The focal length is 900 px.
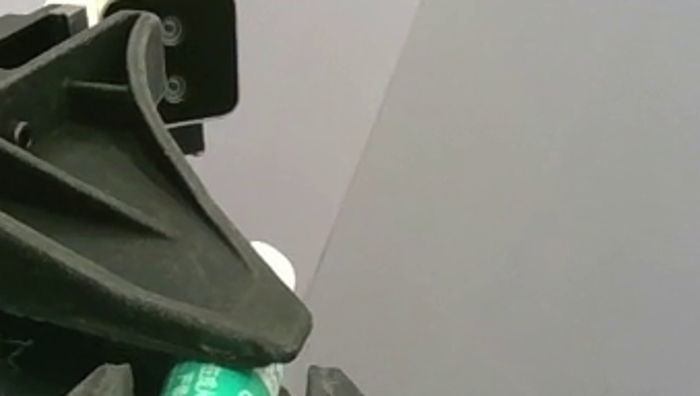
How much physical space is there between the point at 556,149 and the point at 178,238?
0.57 m

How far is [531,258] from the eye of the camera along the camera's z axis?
72.2 centimetres

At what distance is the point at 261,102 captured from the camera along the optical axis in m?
0.78

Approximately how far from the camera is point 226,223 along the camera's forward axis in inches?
6.60

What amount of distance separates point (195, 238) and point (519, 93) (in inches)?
23.55

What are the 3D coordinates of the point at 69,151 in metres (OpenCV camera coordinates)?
(-0.060, -0.010, 0.188)

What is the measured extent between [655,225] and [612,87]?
0.10 meters

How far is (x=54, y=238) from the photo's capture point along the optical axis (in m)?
0.16

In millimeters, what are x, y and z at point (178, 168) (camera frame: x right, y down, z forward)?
(-35, -6, 179)

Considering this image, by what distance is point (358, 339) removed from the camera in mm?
875

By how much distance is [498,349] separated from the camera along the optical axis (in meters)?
0.74

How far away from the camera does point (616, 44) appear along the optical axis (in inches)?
26.37

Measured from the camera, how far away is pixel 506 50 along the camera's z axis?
744 mm

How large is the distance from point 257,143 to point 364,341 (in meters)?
0.22

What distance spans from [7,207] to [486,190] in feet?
2.03

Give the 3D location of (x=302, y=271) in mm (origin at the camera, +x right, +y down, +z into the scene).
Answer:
(-51, 77, 918)

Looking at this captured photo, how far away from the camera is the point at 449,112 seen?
78.9 cm

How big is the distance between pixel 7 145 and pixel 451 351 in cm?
65.3
